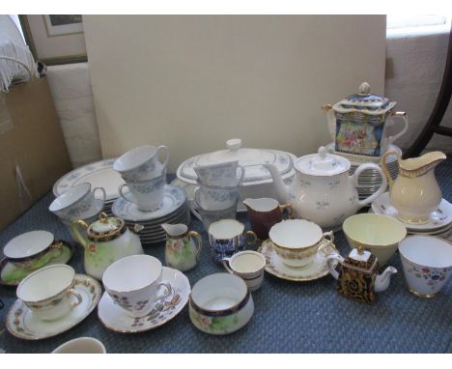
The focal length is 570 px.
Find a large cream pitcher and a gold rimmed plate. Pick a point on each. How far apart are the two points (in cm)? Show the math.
Large cream pitcher: pixel (414, 186), depth ≈ 102.0 cm
Gold rimmed plate: pixel (291, 271), depth ≈ 99.9 cm
Offset in the image plane ≈ 26.9 cm
Depth offset = 102.0 − 99.9 = 2.1 cm
Straight-line distance = √(offset in the image plane² + depth offset²) = √(26.9² + 2.1²) = 27.0 cm
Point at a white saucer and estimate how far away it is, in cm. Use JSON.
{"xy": [54, 327], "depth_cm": 93.4}
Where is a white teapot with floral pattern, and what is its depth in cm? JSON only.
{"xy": [324, 188], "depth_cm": 105.9}
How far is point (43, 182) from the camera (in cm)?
143.2
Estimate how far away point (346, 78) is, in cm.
131.6
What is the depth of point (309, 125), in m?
1.38
